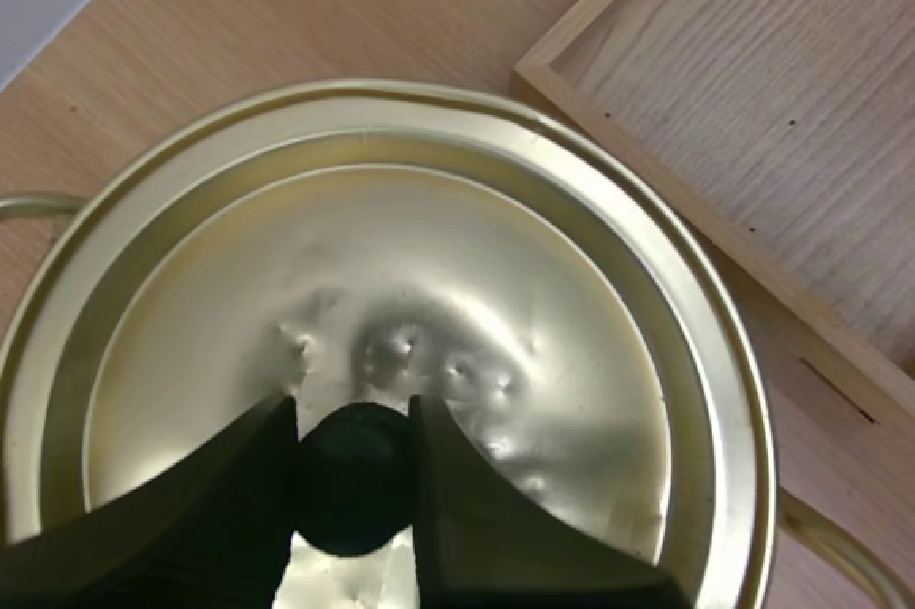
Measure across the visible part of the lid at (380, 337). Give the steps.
True size ~ 16.1 cm
Edge pixels: (28, 292), (760, 386)
Apparent size = sqrt((760 - 28)**2 + (386 - 292)**2) = 738 px
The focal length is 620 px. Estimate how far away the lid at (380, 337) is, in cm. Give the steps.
Depth = focal length * true size / apparent size = 620 * 16.1 / 738 = 13.5 cm
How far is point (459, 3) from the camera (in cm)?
22.3
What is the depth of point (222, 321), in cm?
14.4
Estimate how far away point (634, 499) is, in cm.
13.5
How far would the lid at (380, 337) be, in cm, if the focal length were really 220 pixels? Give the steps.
Depth = focal length * true size / apparent size = 220 * 16.1 / 738 = 4.8 cm
